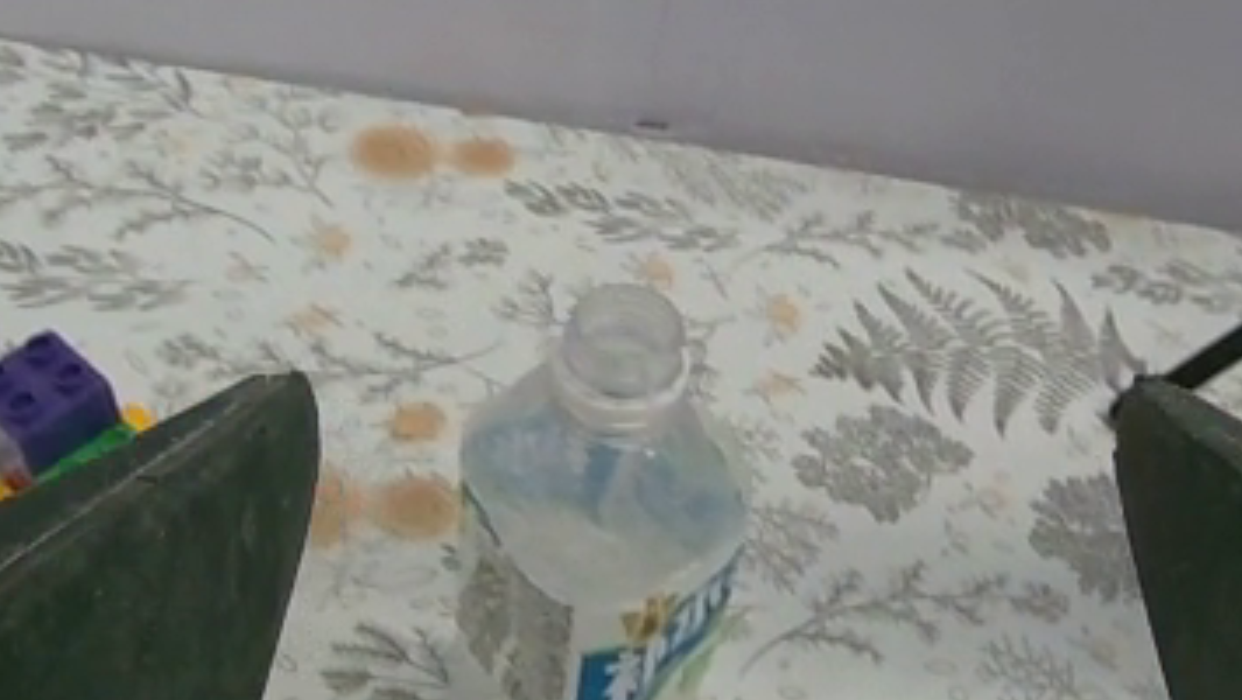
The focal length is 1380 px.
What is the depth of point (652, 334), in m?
0.303
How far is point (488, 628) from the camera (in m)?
0.356
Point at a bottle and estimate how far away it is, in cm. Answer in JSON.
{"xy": [600, 540], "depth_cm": 31.6}
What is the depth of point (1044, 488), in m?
0.548
